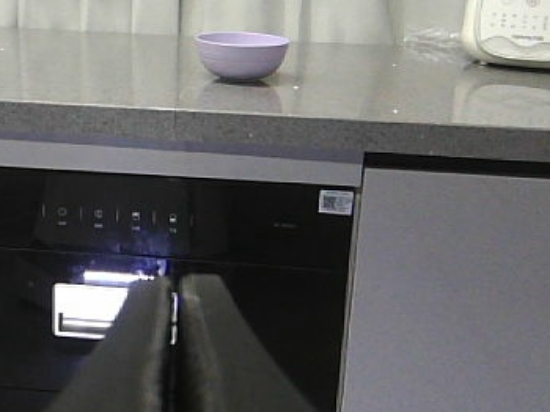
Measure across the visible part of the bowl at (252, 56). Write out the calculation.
Physical size ≈ 11.3 cm
Opposite edges: (200, 56), (283, 56)
Size in pixels = 283 - 200 = 83 px
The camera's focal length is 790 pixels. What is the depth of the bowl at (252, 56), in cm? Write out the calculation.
Depth = focal length × physical size / size in pixels = 790 × 11.3 / 83 = 107.6 cm
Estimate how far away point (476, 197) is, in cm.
93.2
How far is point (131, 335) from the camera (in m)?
0.10
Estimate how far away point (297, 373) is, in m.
1.02
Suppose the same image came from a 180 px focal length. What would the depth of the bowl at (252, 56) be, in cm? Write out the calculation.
Depth = focal length × physical size / size in pixels = 180 × 11.3 / 83 = 24.5 cm
